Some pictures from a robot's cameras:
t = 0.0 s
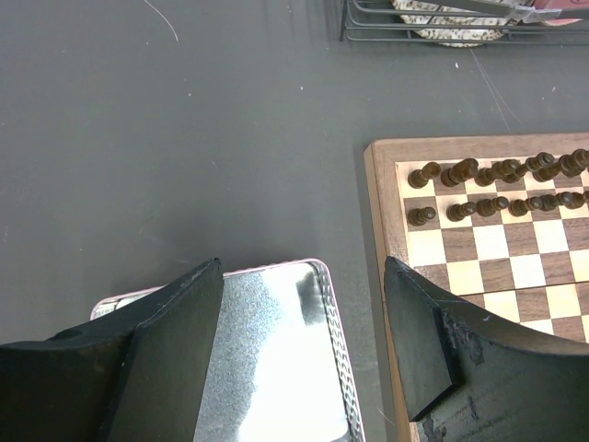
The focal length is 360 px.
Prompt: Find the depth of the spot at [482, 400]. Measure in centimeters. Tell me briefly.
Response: Approximately 6.7cm.

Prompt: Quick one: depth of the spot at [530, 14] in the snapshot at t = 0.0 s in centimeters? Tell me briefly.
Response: Roughly 28.6cm from the viewpoint.

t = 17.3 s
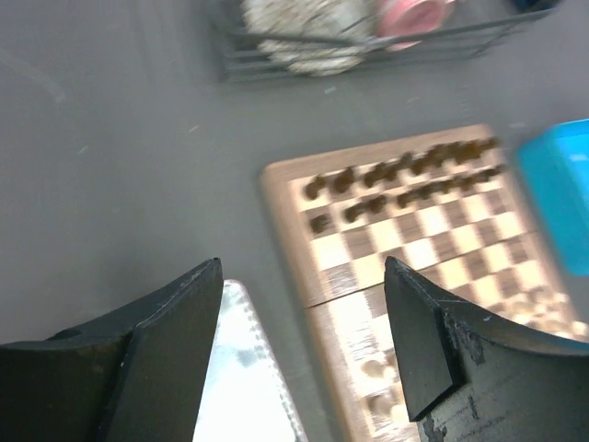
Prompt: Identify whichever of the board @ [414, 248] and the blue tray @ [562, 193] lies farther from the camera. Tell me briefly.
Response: The blue tray, by depth.

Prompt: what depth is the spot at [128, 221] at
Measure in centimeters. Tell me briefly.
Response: Roughly 32.8cm from the viewpoint.

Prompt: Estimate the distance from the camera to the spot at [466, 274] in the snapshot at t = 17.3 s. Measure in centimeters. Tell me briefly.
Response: It's about 37.3cm away.

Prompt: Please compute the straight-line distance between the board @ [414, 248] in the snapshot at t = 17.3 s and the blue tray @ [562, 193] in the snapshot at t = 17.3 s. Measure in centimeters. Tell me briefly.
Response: It's about 21.4cm.

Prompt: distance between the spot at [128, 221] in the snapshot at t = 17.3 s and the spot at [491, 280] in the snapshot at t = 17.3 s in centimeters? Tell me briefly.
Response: Just about 37.0cm.

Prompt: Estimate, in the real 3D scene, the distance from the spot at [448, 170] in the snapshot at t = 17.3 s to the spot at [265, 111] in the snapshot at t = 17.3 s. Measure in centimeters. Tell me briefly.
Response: roughly 21.7cm

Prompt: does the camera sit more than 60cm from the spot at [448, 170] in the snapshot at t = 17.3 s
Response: no

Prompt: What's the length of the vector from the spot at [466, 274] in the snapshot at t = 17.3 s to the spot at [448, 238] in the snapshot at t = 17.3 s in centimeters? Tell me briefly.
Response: 4.2cm or so.

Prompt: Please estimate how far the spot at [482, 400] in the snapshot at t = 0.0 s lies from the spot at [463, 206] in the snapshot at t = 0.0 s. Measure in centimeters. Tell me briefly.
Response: About 26.4cm, straight-line.

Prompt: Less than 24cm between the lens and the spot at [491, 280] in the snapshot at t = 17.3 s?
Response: no

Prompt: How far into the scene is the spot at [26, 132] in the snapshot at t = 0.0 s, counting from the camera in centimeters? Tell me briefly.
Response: Approximately 30.5cm.

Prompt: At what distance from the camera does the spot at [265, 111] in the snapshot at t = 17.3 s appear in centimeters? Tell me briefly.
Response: I'd say 39.8cm.

